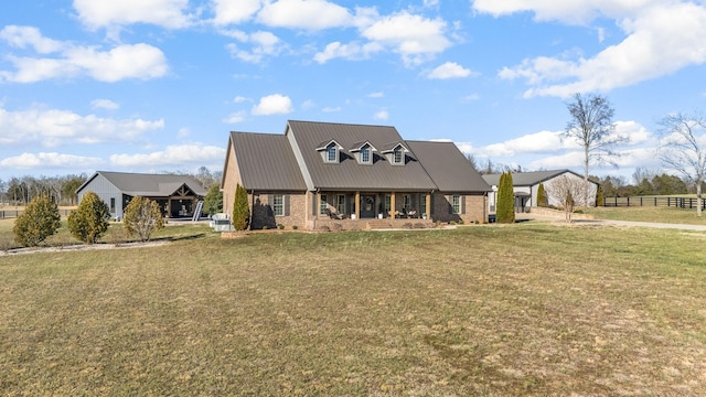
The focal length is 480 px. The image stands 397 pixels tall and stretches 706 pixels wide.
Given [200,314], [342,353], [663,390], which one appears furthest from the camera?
[200,314]

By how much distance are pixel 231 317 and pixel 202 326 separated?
0.75 metres

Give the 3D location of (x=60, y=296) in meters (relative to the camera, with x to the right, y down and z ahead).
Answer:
(-7.41, 2.47, 12.18)

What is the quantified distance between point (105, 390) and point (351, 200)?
26730 millimetres

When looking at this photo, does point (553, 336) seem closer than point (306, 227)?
Yes

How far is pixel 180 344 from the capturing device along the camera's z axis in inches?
317

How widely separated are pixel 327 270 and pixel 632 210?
140ft

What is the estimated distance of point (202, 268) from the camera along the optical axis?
16453 mm

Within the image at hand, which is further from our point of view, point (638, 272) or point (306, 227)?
point (306, 227)

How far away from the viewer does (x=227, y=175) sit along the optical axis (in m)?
37.2

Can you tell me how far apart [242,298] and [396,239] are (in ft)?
41.6

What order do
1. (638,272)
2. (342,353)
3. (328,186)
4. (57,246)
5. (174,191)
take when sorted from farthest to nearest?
(174,191) → (328,186) → (57,246) → (638,272) → (342,353)

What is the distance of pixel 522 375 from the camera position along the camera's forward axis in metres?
6.50

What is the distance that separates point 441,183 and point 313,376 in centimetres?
3008

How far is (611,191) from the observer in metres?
73.1

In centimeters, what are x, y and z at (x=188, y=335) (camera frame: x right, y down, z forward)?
(-293, 244, 856)

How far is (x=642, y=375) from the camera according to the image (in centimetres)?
638

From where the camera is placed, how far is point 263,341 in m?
8.13

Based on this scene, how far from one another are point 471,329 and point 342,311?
2.72 meters

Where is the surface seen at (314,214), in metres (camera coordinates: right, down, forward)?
(-2.44, 1.03, 30.94)

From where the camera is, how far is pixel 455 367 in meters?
6.81

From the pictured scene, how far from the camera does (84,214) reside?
24875 mm

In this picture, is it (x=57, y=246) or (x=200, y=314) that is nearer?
(x=200, y=314)
